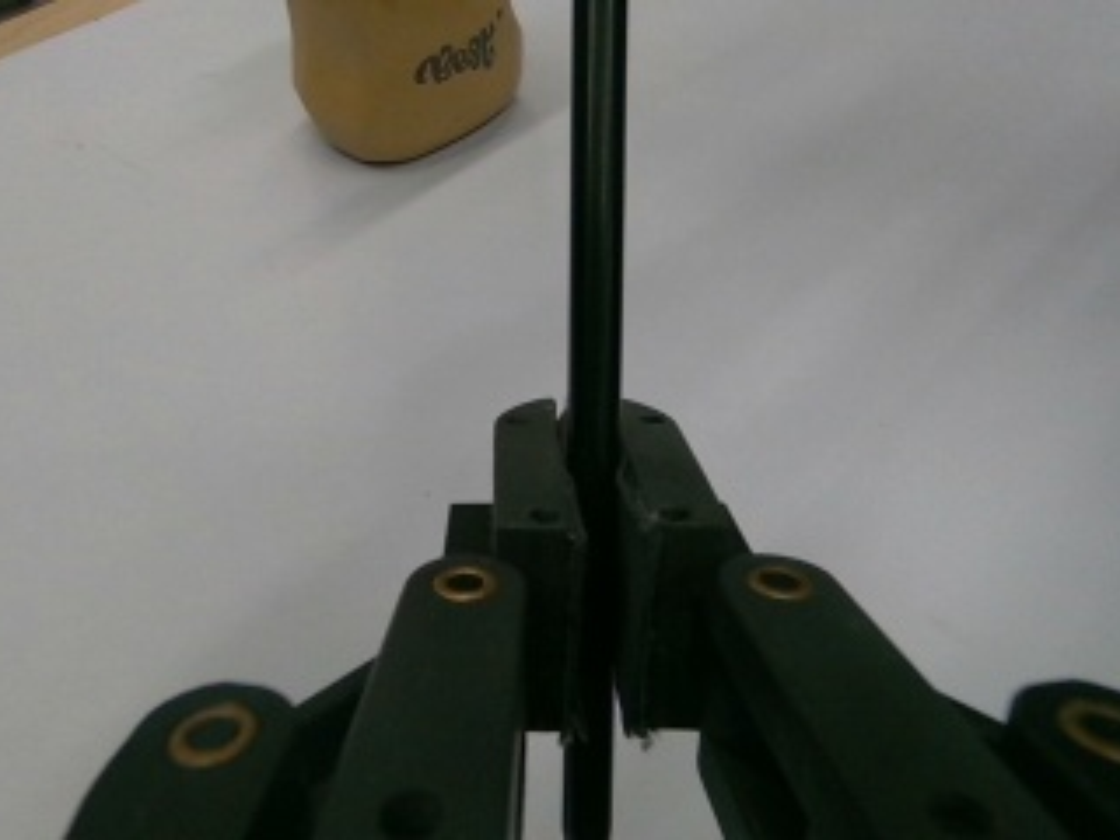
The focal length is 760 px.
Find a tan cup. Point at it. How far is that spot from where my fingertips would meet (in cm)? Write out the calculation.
Where the fingertips would meet: at (566, 469), depth: about 11.4 cm
Tan cup: at (404, 61), depth: about 24.5 cm
Forward = object depth - fingertip depth = 24.5 - 11.4 = 13.1 cm
Right of the fingertips: about -4.1 cm
Down from the fingertips: about -12.3 cm
Distance = sqrt(forward^2 + right^2 + down^2) = sqrt(13.1^2 + (-4.1)^2 + (-12.3)^2) = 18.4 cm
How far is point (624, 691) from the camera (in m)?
0.085
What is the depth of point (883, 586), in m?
0.169
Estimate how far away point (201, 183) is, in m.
0.280
